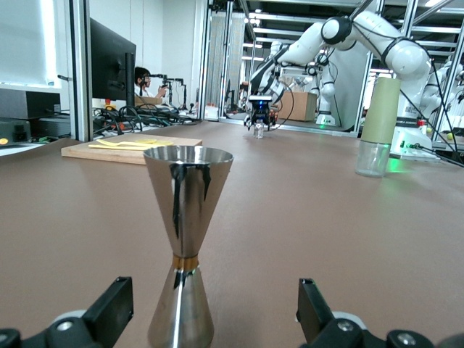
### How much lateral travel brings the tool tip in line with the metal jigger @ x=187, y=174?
11 mm left

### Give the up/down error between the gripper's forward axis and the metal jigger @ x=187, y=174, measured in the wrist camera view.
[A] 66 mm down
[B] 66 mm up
B

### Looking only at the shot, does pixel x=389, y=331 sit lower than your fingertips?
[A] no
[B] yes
B

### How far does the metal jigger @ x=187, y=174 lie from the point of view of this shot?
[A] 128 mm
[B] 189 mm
A

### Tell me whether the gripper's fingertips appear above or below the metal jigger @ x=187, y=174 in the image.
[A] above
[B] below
B

